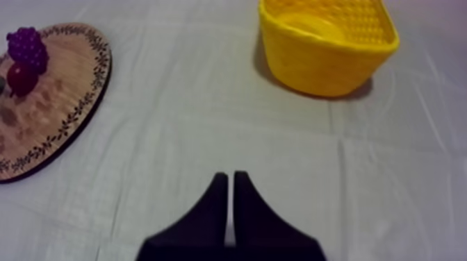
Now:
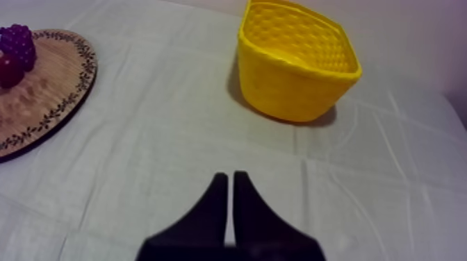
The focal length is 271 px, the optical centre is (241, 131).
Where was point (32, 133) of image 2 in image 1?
[52, 143]
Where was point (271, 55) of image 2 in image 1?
[297, 31]
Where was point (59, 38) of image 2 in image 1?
[69, 32]
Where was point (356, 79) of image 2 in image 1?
[394, 50]
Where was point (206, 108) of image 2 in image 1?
[232, 90]
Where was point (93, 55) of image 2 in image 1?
[106, 45]
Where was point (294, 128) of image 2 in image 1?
[328, 103]
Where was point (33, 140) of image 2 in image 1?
[54, 150]
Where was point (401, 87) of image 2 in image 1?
[438, 47]
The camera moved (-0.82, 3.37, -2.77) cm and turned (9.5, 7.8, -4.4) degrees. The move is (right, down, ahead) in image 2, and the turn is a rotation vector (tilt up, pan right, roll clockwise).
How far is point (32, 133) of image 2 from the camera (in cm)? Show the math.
Same point in image 1: (52, 143)
Lens distortion: too large to triangulate
Depth: about 25.9 cm
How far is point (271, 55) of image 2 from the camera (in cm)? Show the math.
Same point in image 1: (297, 31)
Lens distortion: too large to triangulate
Depth: about 30.3 cm
